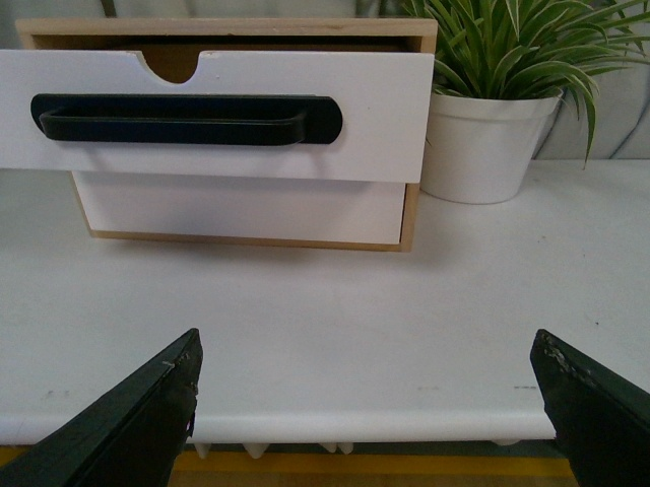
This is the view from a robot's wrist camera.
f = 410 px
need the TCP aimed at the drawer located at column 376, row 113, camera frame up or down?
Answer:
up
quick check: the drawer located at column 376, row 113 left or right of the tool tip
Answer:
right
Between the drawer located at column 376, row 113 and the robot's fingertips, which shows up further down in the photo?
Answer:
the robot's fingertips
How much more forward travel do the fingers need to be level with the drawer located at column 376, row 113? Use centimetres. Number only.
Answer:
18.4
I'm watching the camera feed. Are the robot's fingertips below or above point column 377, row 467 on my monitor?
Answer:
above
